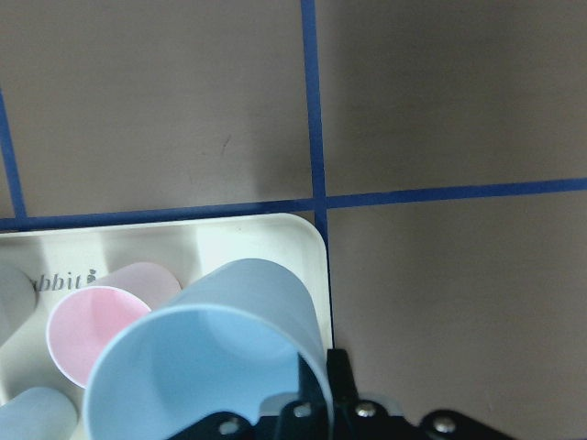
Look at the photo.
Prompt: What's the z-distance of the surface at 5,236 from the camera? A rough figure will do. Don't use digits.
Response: thirteen inches

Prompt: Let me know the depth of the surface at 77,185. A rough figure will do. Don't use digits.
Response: thirteen inches

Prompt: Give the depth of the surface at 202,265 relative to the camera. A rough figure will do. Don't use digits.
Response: fourteen inches

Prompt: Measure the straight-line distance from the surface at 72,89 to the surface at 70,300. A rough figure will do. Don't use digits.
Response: six inches

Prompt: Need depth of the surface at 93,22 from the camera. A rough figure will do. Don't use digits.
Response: twelve inches

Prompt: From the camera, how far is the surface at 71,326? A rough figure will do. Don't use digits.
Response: eleven inches

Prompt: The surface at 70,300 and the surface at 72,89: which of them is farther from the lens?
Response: the surface at 72,89

